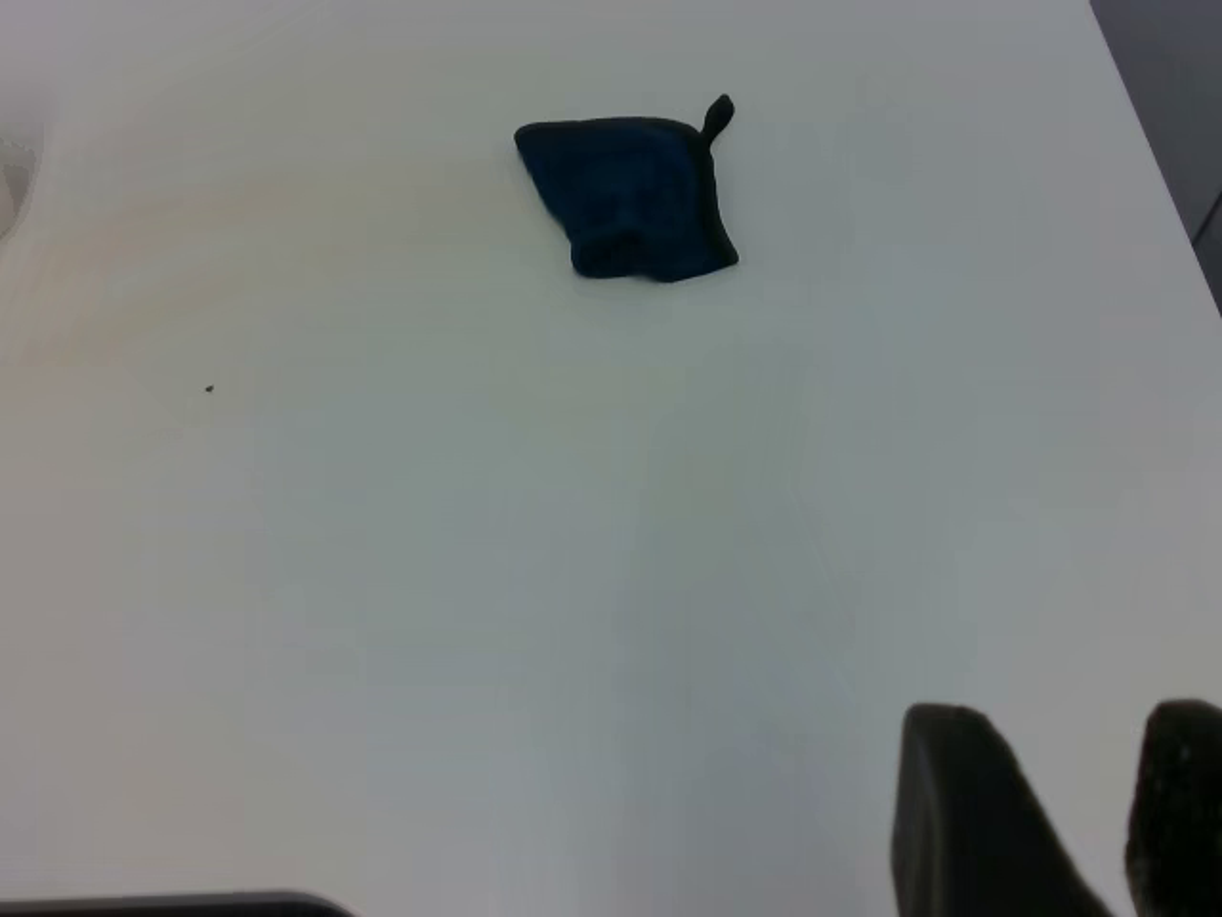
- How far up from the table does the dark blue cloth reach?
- 0.7 in.
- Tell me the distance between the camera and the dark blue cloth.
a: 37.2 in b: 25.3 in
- b
